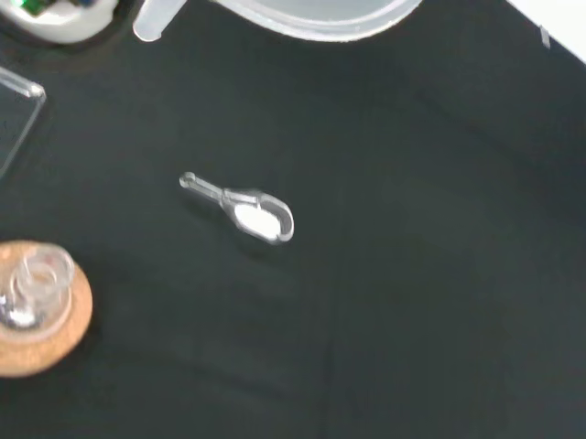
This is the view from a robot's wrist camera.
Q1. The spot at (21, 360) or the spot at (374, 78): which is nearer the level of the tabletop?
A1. It's the spot at (374, 78).

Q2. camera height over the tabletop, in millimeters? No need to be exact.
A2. It's 392 mm up.

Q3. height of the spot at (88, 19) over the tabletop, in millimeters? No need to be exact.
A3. Its height is 21 mm.

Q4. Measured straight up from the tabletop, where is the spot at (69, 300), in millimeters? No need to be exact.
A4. Its height is 39 mm.

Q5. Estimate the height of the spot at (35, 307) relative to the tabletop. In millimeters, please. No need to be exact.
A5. It's 42 mm up.

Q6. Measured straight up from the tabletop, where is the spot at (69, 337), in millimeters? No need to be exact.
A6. Its height is 32 mm.

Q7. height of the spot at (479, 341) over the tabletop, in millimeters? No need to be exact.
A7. Its height is 0 mm.

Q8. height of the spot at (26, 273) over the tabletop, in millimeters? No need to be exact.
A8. It's 89 mm up.

